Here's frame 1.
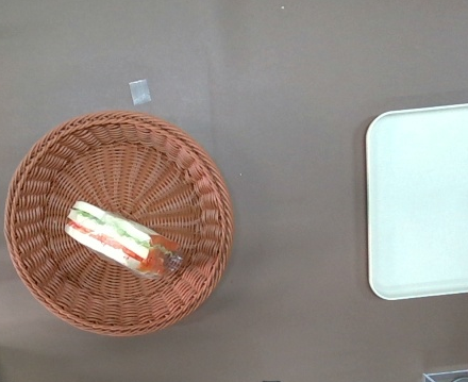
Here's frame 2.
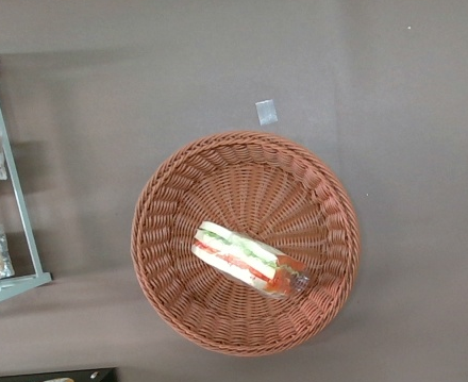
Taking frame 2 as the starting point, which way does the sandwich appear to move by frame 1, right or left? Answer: Left
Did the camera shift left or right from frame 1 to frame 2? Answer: Left
